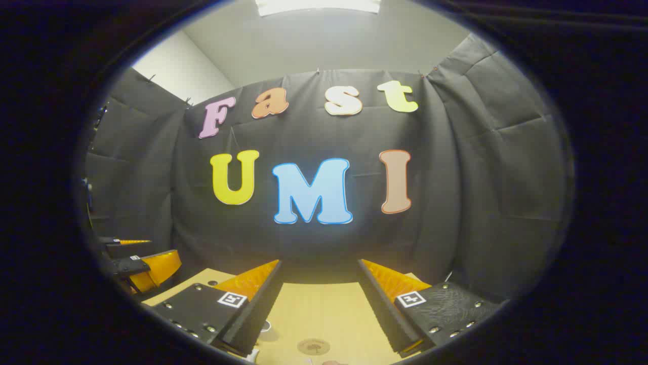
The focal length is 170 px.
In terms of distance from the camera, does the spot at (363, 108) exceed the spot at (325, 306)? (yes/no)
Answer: Yes
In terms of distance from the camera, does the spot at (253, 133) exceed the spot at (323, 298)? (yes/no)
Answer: Yes
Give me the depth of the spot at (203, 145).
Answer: 76.8 cm
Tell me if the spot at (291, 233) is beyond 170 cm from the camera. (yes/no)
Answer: No
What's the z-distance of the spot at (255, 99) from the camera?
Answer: 75.7 cm
